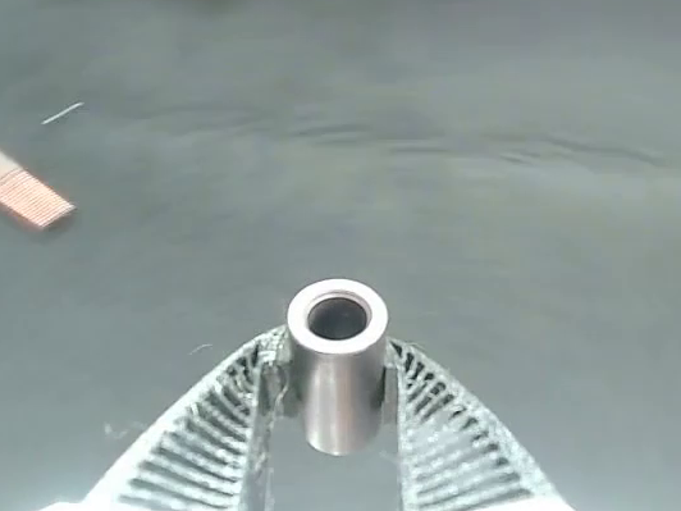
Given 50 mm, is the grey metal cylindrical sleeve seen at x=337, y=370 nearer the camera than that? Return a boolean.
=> False
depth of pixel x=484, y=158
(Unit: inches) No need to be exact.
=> 13
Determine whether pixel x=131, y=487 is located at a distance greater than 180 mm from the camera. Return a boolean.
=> False
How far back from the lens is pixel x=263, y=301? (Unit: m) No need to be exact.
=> 0.30
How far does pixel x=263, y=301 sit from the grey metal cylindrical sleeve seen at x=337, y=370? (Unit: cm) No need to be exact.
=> 19
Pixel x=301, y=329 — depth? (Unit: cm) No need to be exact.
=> 11
